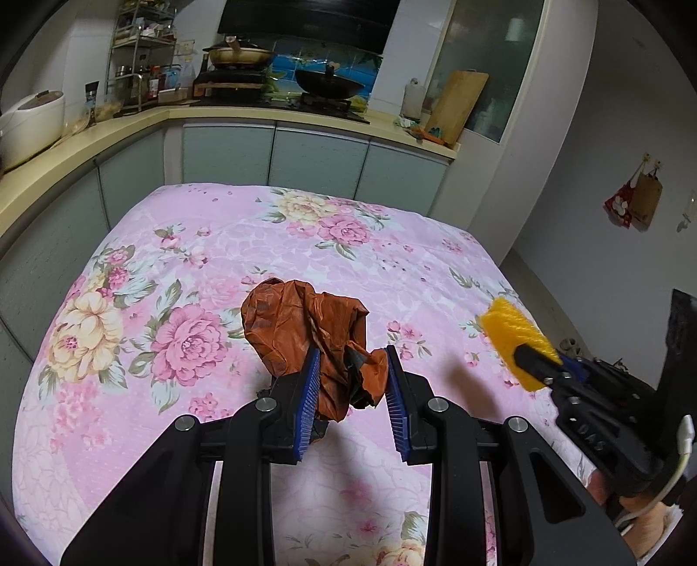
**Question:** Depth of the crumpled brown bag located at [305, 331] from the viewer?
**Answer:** 11.5 centimetres

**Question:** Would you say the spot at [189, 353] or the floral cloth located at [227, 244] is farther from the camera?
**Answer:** the floral cloth located at [227, 244]

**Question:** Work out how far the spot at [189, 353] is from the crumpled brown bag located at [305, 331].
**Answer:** 14.6 centimetres

